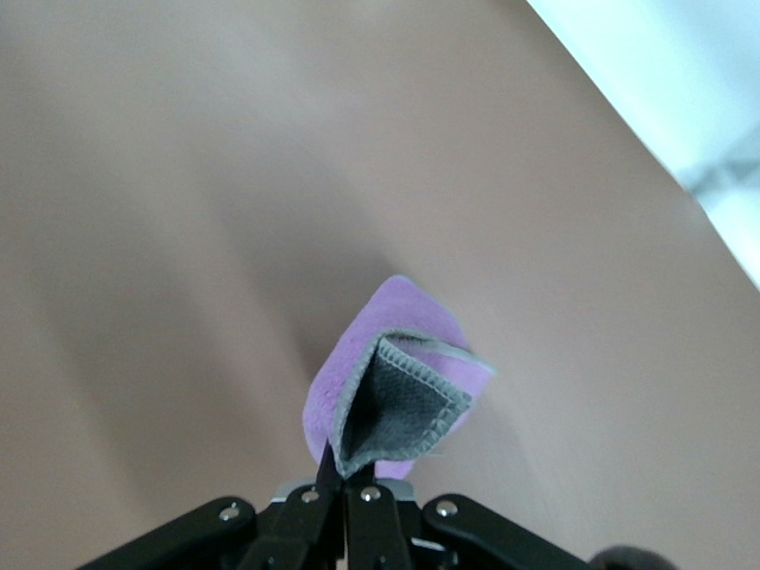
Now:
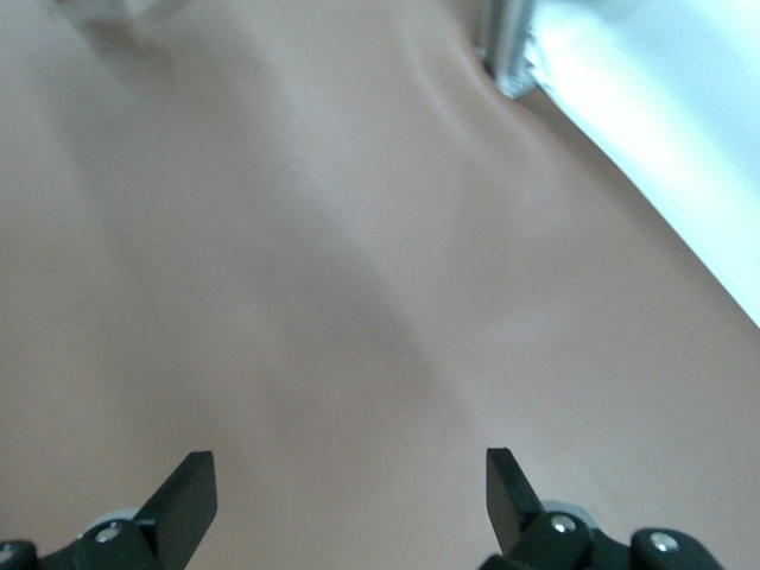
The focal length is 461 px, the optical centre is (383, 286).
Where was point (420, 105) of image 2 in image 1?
out of view
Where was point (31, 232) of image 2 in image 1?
out of view
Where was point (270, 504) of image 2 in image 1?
[76, 301]
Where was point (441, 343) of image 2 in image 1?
[266, 127]
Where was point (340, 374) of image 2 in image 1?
[156, 164]
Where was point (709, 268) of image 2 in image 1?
[559, 35]
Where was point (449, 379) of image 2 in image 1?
[273, 163]
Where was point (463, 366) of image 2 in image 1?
[289, 149]
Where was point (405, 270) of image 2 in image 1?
[232, 52]
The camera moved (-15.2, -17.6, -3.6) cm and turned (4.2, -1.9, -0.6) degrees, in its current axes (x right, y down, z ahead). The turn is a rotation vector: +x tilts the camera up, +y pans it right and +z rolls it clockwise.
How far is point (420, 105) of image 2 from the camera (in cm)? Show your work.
Same point in image 1: out of view, so can't triangulate
Estimated depth ≈ 53.5 cm
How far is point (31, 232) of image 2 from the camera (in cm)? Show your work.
Same point in image 1: out of view, so can't triangulate
Estimated depth ≈ 55.8 cm
